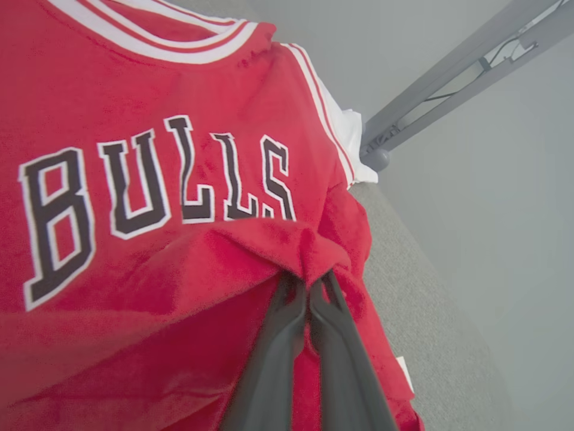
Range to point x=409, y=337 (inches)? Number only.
10.4
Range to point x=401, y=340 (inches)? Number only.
10.1
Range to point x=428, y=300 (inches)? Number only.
12.5
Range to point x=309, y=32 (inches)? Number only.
19.3
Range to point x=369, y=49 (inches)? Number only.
17.7
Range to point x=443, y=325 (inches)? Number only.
12.6
